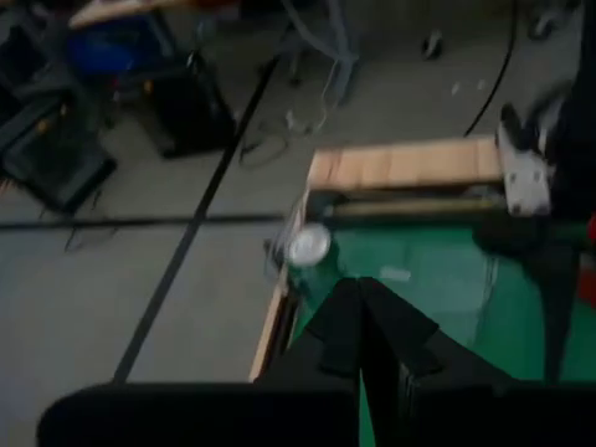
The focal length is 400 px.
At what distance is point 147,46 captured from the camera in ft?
9.128

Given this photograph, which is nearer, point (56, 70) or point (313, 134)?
point (313, 134)

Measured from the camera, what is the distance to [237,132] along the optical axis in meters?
2.502

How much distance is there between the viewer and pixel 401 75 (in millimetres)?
2397

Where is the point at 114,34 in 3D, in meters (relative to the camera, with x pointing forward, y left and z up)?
(2.876, 1.283, 1.331)

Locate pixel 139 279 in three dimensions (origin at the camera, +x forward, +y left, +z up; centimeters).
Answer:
(196.7, 76.1, -27.3)

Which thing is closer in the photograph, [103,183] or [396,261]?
[396,261]

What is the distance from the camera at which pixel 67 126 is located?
7.993ft

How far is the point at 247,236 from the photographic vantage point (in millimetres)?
1920

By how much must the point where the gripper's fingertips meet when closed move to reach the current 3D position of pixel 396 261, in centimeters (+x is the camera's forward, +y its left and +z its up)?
(44.1, -12.2, -3.2)

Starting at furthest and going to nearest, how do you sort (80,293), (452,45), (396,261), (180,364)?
(452,45) > (80,293) > (180,364) > (396,261)

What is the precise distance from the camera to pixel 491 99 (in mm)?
2004

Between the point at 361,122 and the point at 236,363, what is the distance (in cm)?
141.9

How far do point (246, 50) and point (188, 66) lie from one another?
54.69 inches

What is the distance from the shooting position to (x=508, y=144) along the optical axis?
59.9 cm

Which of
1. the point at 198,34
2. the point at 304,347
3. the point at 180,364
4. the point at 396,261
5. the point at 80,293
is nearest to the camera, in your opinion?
the point at 304,347

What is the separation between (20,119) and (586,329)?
2.755m

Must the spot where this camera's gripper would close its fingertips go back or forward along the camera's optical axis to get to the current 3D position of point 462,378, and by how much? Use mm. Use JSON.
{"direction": "back", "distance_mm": 53}

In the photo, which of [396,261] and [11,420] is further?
[11,420]

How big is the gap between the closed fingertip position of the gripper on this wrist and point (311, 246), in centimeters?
34.0

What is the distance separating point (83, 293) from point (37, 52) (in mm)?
2479

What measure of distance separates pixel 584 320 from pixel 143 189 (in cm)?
241.6

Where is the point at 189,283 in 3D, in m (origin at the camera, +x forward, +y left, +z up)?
(1.848, 0.491, -0.274)

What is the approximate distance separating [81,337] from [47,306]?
36.5 cm

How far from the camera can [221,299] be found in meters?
1.728

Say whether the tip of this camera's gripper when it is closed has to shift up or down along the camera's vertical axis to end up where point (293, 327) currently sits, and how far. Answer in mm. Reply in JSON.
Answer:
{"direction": "down", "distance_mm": 119}

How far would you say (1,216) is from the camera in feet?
9.143
